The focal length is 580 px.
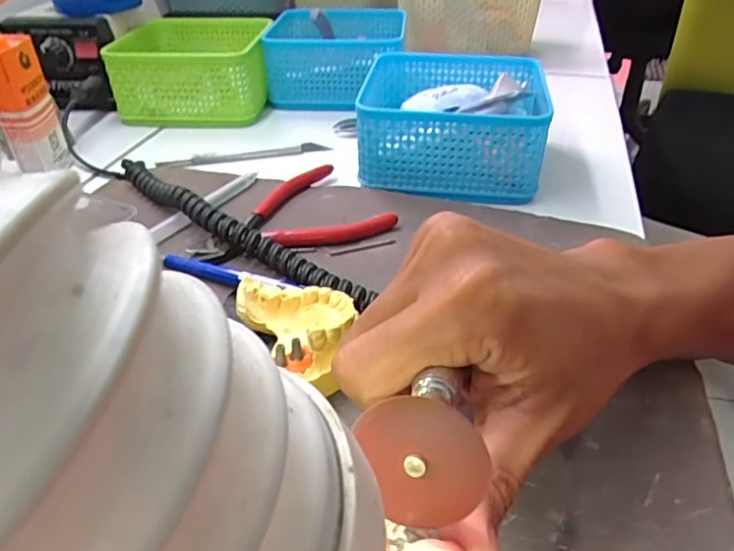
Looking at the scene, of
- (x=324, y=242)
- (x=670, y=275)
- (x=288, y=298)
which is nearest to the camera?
(x=670, y=275)

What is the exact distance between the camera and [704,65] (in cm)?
119.5

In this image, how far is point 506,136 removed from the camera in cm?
36.9

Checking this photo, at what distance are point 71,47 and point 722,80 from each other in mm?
1267

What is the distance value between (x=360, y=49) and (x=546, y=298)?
395mm

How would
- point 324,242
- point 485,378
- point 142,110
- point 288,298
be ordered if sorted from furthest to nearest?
point 142,110 > point 324,242 > point 288,298 > point 485,378

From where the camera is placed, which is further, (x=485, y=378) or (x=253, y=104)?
(x=253, y=104)

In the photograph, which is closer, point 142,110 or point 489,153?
point 489,153

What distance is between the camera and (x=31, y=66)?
0.401 meters

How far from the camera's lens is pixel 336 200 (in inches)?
15.81

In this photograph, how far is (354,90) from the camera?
1.743ft

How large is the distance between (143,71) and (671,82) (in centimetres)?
116.5

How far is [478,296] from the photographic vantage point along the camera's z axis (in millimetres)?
165

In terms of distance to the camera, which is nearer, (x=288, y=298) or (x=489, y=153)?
(x=288, y=298)

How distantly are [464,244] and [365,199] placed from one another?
0.753 feet

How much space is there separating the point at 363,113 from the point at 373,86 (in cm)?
11.9

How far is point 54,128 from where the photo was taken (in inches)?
17.00

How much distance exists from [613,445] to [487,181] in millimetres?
206

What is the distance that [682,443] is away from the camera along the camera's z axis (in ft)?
0.777

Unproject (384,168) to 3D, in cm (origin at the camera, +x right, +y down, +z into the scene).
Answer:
(1.2, -7.4, 40.0)

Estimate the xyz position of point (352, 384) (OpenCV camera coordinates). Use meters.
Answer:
(-0.004, 0.033, 0.172)

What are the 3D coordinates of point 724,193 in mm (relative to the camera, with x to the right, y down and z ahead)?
(744, -171, 1198)

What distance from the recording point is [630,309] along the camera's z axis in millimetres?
208
